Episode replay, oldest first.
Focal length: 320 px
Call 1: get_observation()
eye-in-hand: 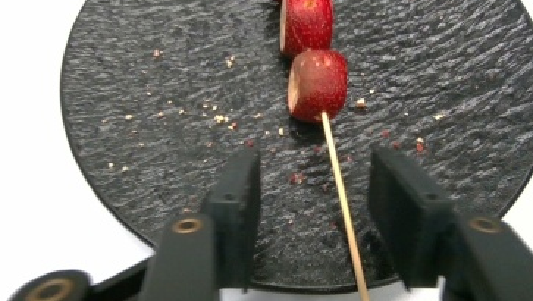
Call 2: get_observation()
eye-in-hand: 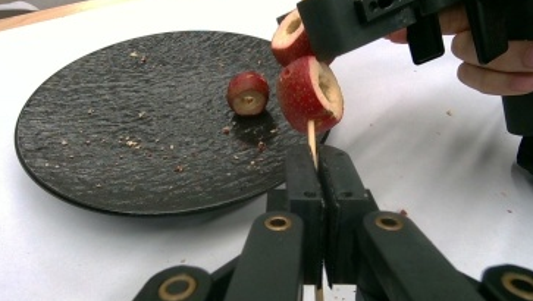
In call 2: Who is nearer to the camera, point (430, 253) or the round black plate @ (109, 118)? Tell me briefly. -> For point (430, 253) versus the round black plate @ (109, 118), closer to the camera is point (430, 253).
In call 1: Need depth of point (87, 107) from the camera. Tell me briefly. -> Measured from the camera, point (87, 107) is 13.2cm away.
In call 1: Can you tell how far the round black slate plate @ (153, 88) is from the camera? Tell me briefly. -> The distance between the lens and the round black slate plate @ (153, 88) is 14.3cm.
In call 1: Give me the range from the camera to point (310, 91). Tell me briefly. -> Measured from the camera, point (310, 91) is 11.1cm away.
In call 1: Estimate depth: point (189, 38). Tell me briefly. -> Looking through the camera, point (189, 38) is about 15.7cm away.
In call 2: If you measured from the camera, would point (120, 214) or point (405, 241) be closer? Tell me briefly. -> Comparing point (120, 214) with point (405, 241), the nearer to the camera is point (405, 241).
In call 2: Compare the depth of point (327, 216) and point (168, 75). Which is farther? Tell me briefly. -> Measured from the camera, the farther of point (327, 216) and point (168, 75) is point (168, 75).
